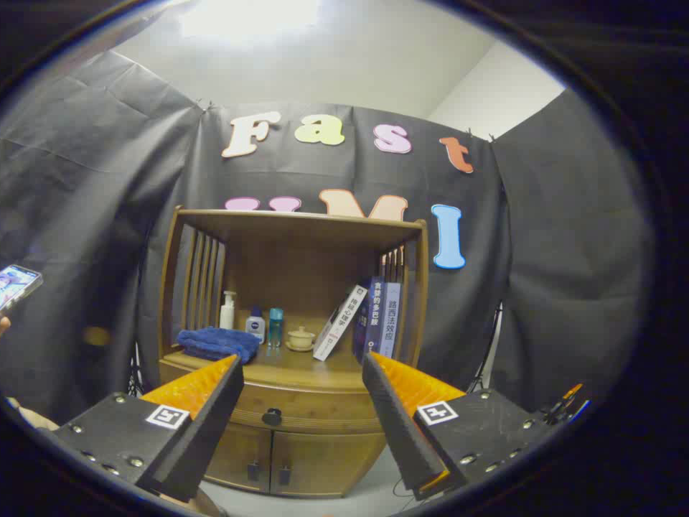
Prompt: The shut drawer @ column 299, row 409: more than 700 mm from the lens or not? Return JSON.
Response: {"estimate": false}

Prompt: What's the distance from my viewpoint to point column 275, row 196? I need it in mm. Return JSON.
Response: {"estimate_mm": 868}

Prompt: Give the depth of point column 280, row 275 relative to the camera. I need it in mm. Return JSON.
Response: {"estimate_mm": 768}

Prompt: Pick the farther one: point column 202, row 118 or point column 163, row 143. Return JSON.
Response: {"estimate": "point column 202, row 118"}

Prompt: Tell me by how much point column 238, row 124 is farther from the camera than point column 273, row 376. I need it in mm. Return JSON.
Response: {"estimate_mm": 492}

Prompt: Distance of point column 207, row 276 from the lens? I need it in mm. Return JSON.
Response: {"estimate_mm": 598}

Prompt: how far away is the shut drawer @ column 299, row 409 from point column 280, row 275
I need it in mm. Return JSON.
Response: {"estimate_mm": 505}

